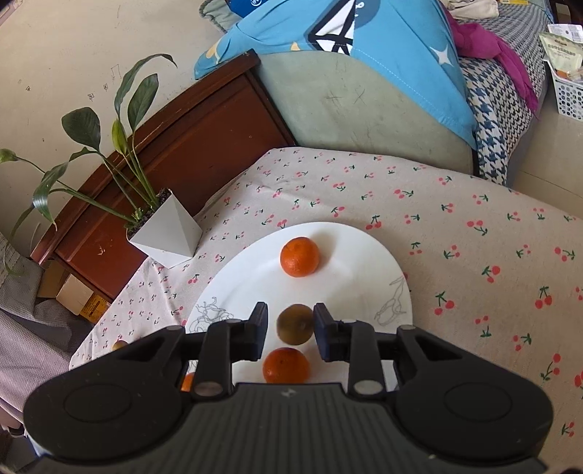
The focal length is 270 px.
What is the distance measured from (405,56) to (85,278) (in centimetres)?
55.2

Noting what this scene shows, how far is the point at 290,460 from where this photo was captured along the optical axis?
0.036 meters

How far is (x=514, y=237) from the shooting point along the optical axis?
149 mm

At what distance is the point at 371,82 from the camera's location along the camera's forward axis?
0.255 m

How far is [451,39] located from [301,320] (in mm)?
291

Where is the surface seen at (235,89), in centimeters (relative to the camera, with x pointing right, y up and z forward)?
(-8.6, 25.5, 38.9)

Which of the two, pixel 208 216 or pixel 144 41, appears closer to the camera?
pixel 208 216

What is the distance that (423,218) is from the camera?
0.670ft

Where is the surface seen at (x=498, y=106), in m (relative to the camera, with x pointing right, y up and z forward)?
(0.327, 0.215, 0.283)

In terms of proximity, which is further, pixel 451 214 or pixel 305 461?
pixel 451 214

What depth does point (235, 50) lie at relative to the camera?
39.2 cm

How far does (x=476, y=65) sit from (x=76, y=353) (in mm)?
822

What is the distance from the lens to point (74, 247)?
33.8cm

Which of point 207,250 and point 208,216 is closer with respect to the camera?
point 207,250

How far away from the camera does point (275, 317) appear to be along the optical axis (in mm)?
217

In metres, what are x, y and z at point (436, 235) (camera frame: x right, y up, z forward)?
(0.116, 0.007, 0.189)

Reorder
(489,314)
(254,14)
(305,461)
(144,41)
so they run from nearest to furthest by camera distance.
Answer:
1. (305,461)
2. (489,314)
3. (254,14)
4. (144,41)

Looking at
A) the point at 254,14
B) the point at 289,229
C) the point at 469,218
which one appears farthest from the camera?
the point at 254,14

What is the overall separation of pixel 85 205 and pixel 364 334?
0.411 meters

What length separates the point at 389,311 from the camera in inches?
6.35

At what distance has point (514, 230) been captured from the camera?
151mm

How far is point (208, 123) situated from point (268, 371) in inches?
14.86

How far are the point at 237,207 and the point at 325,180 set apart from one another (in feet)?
0.475
